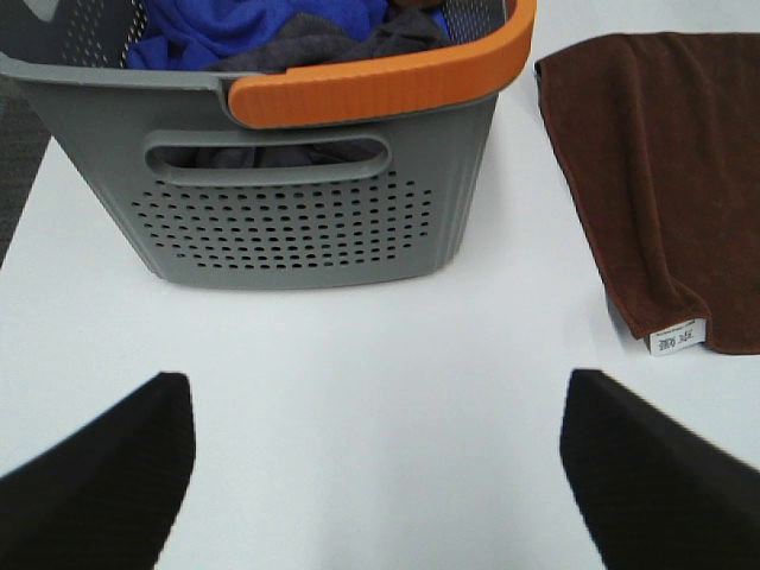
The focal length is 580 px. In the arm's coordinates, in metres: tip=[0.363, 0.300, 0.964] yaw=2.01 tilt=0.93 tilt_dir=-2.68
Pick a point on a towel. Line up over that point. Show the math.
Towel: at (665, 166)
Spot straight below the gripper: (380, 549)
Error right in the picture ≈ 0.229 m
Error up in the picture ≈ 0.278 m
Picture right, in the arm's axes = (cos(yaw), sin(yaw)) = (cos(2.01), sin(2.01)) = (-0.425, 0.905)
Picture up, in the arm's axes = (-sin(yaw), cos(yaw)) = (-0.905, -0.425)
Move = error right × picture right + error up × picture up = 0.229 × (-0.425, 0.905) + 0.278 × (-0.905, -0.425) = (-0.349, 0.089) m
New position = tip + move = (0.363, 0.300) + (-0.349, 0.089) = (0.014, 0.389) m
Length of the move = √((-0.349)² + 0.089²) = 0.360 m
Lined up before the move (within 0.02 m)? 0.360 ≥ 0.02, so no
